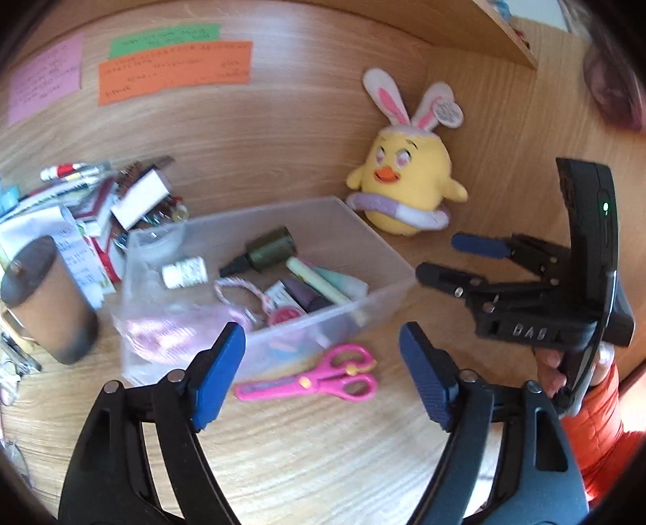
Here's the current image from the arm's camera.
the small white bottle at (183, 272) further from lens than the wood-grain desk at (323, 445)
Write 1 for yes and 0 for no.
1
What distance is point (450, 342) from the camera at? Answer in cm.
25.9
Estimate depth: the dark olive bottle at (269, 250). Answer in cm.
27.5
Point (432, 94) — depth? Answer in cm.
32.1
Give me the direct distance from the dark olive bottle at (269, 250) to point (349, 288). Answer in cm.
9.8
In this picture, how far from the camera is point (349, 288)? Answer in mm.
267
